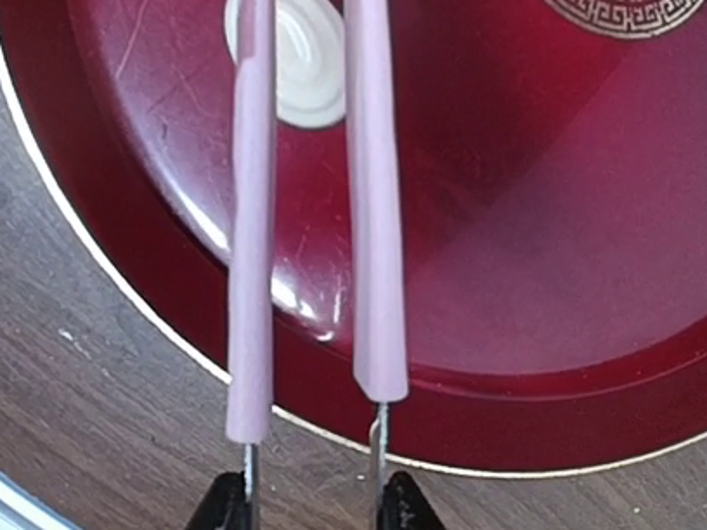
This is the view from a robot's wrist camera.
1. I'd like to know the vertical offset, gripper frame, from my fingers' line to the red plate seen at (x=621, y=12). I need it in millimeters.
up 74 mm
2. Would a 30 mm advance of the TCP along its approach vector fall short of the red plate? Return a boolean.
true
3. Does the red plate appear on the left or right relative to the tool tip?
right
